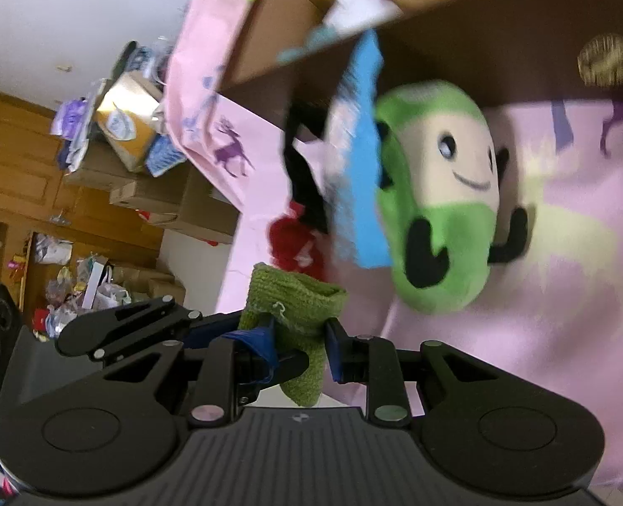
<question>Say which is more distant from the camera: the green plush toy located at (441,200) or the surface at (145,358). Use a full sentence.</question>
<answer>Between the surface at (145,358) and the green plush toy located at (441,200), the one that lies farther from the camera is the green plush toy located at (441,200).</answer>
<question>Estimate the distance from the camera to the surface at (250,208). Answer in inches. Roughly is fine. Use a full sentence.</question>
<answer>The surface at (250,208) sits 14 inches from the camera.</answer>
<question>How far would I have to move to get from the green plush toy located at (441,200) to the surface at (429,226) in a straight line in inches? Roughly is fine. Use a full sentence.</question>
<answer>The vector from the green plush toy located at (441,200) to the surface at (429,226) has a length of 1 inch.</answer>
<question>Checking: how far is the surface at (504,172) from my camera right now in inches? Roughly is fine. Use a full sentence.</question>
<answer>From the look of it, the surface at (504,172) is 7 inches from the camera.</answer>
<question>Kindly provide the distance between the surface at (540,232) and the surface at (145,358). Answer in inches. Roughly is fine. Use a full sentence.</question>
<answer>The Euclidean distance from the surface at (540,232) to the surface at (145,358) measures 8 inches.</answer>
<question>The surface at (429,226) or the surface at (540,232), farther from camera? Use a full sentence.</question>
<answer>When the surface at (429,226) and the surface at (540,232) are compared by camera distance, the farther is the surface at (540,232).</answer>
